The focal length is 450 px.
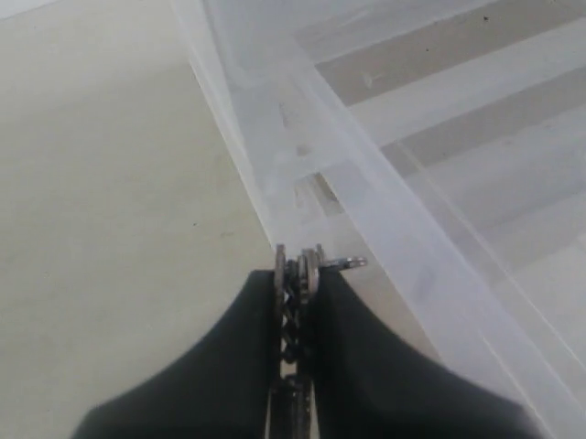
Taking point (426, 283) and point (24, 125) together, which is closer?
point (426, 283)

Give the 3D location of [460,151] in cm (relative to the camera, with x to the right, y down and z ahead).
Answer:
(11.4, -3.2, 30.5)

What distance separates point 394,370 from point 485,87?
324 mm

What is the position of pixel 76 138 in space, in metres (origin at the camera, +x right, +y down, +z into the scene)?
(-0.171, -0.048, 0.361)

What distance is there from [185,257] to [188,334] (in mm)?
50

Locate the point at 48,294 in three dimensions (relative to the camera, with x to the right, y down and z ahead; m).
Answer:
(-0.146, 0.057, 0.275)

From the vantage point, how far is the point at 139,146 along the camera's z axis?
13.69 inches

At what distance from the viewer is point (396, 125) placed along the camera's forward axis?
0.328m

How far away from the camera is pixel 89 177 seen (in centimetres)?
33.3

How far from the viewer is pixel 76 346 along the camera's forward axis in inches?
9.94

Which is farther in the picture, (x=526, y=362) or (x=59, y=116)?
(x=59, y=116)

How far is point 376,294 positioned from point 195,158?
16.7 centimetres

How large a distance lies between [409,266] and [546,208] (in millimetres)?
91

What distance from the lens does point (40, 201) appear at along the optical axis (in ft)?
1.061

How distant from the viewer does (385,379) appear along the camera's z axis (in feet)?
0.209

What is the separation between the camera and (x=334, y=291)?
98 millimetres

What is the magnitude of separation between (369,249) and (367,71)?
171 mm

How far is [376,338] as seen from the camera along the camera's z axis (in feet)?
0.254

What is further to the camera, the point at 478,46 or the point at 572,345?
the point at 478,46

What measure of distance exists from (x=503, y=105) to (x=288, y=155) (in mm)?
159

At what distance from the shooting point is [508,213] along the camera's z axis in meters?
0.271
